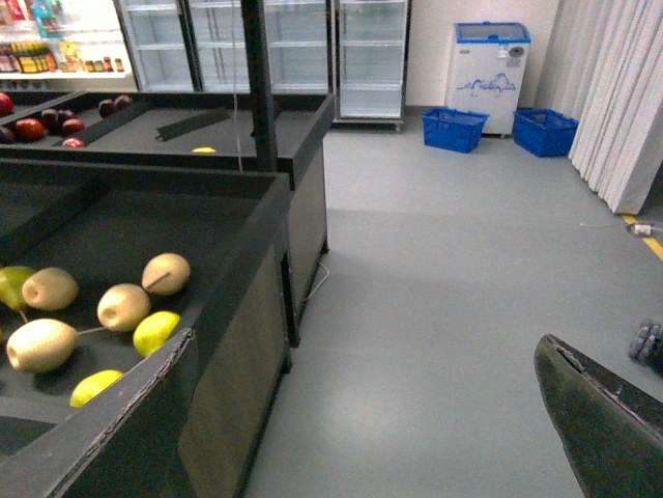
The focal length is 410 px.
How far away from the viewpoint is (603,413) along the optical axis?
7.8 centimetres

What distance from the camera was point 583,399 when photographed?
0.08 metres

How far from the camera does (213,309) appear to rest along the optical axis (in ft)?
2.17

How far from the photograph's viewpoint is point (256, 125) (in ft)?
3.47

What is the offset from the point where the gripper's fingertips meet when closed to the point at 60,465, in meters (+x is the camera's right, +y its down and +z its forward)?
(-0.048, 0.008, -0.041)

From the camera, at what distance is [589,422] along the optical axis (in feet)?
0.27

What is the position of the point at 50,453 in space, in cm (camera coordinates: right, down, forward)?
(-4.3, 3.0, 6.2)

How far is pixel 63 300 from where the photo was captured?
76.5cm

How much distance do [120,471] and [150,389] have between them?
0.046 ft

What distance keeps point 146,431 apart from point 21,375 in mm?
761

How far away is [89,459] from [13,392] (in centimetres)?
74.2

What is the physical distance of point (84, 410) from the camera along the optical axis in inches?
2.76

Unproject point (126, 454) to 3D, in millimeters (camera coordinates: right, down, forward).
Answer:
(-36, 35, 71)

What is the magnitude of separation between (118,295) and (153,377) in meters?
0.72

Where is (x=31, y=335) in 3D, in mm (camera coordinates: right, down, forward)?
(-470, 128, 639)

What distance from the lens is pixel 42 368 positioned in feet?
2.09

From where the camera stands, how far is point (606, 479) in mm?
79
